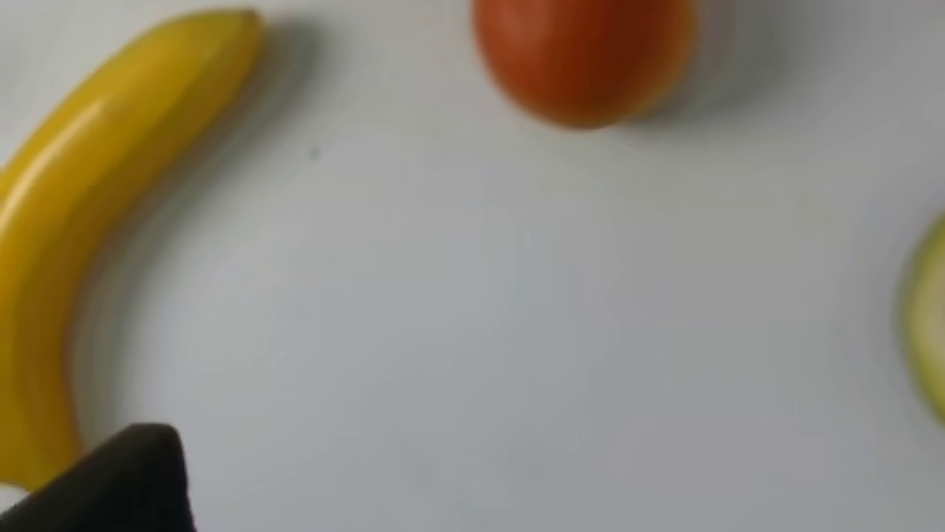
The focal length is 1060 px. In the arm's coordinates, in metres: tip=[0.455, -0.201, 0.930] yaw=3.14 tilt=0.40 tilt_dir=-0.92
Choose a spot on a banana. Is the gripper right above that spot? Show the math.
Banana: pixel (148, 103)
Where the gripper would land: (752, 231)
Offset right in the picture ≈ -0.186 m
Offset up in the picture ≈ 0.041 m
Picture right, in the arm's axes = (cos(yaw), sin(yaw)) = (cos(3.14), sin(3.14)) = (-1.000, 0.002)
Picture up, in the arm's axes = (-sin(yaw), cos(yaw)) = (-0.002, -1.000)
Move = offset right × picture right + offset up × picture up = -0.186 × (-1.000, 0.002) + 0.041 × (-0.002, -1.000) = (0.186, -0.041) m
Target = tip + move = (0.455, -0.201) + (0.186, -0.041) = (0.641, -0.242) m
Distance to move = √(0.186² + (-0.041)²) = 0.190 m
Lined up (within 0.02 m)? 0.190 ≥ 0.02, so no
